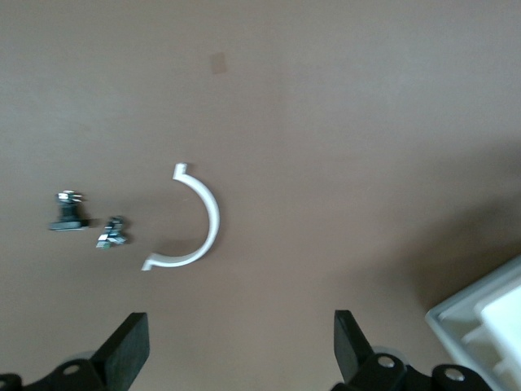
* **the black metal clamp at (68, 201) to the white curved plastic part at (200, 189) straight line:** 0.22 m
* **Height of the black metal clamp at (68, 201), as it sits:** 0.02 m
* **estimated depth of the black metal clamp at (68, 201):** 0.52 m
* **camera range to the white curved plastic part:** 0.52 m
